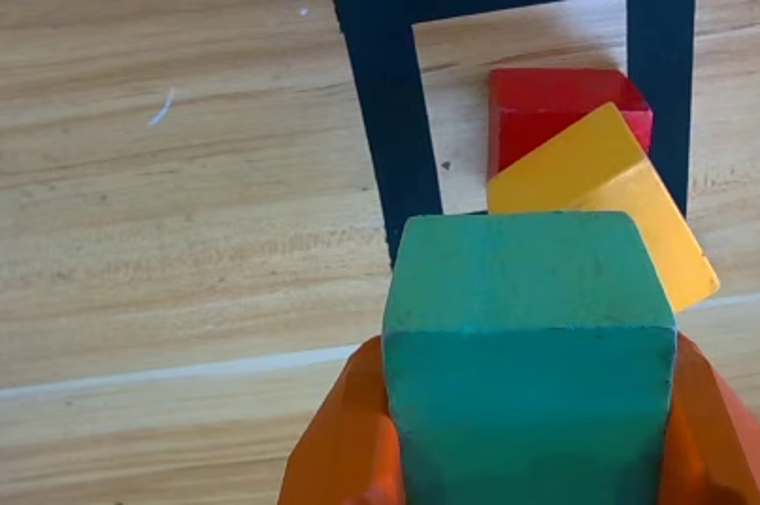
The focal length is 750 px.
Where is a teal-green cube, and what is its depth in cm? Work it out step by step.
Location: (532, 328)
Opposite edges: (386, 378), (672, 370)
Apparent span = sqrt((672 - 386)**2 + (378 - 370)**2) = 286 px
True span ~ 4.2 cm
Distance = focal length * true span / apparent span = 750 * 4.2 / 286 = 11.0 cm
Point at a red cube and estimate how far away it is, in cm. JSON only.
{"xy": [536, 104], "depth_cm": 19.4}
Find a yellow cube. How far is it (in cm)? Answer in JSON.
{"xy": [591, 168], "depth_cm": 16.4}
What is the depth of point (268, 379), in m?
0.282
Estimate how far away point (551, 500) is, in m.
0.123
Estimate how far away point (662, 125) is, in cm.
23.4
